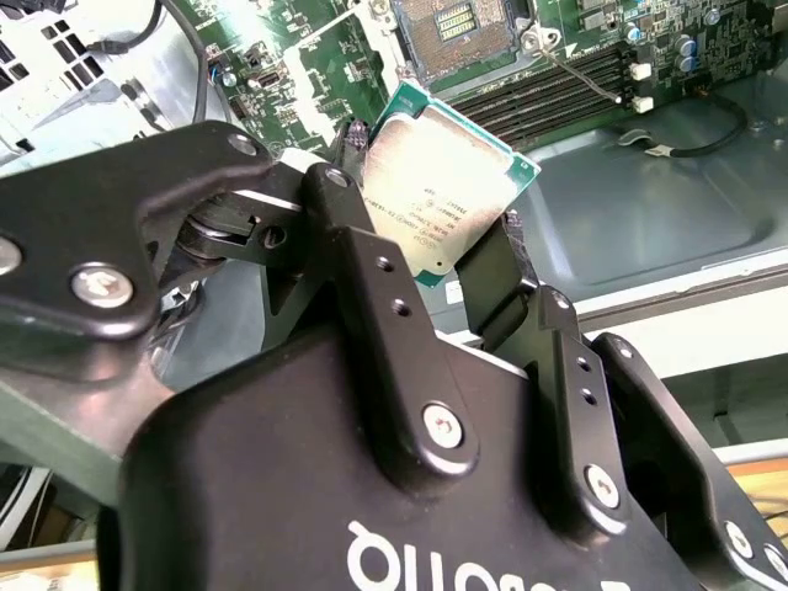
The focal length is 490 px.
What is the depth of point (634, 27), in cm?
26.2
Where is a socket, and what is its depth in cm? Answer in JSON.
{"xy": [456, 22], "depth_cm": 26.4}
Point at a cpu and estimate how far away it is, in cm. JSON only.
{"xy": [443, 198], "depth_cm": 14.5}
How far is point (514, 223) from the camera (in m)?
0.15
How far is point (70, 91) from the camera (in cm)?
26.4
